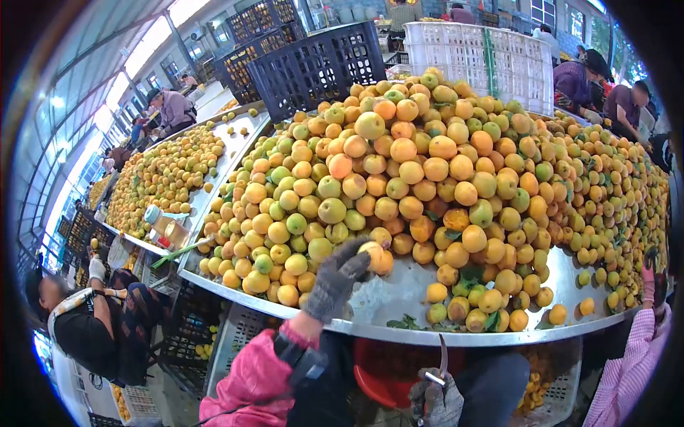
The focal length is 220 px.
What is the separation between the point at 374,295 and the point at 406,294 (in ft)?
0.227

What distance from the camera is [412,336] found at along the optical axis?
0.346 m

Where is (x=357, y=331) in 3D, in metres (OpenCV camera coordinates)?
(0.014, 0.191, 0.370)

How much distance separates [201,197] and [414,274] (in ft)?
2.918

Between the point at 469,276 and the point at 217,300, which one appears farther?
the point at 217,300

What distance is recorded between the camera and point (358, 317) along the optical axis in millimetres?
432

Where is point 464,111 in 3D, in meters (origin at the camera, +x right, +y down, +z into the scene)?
(0.260, -0.263, 0.399)

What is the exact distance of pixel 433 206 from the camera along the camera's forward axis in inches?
16.53

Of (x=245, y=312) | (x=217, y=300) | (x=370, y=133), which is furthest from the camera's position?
(x=217, y=300)

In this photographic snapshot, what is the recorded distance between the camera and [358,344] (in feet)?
1.881

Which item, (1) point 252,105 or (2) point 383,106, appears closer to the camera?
(2) point 383,106

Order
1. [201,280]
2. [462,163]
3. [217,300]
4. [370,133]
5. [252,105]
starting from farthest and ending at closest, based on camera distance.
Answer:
[252,105]
[217,300]
[201,280]
[370,133]
[462,163]

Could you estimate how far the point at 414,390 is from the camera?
266mm

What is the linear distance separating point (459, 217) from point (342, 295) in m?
0.261

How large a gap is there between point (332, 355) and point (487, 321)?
309 mm

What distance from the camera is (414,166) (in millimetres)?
390

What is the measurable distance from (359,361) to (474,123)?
67.0 cm

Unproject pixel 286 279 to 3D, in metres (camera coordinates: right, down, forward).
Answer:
(-0.141, 0.116, 0.462)

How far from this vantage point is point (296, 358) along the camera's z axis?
27.0 cm

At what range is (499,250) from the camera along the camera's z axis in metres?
0.340

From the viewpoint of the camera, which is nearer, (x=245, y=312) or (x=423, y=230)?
(x=423, y=230)

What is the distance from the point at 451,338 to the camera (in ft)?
1.009

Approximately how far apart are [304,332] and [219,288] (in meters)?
0.323
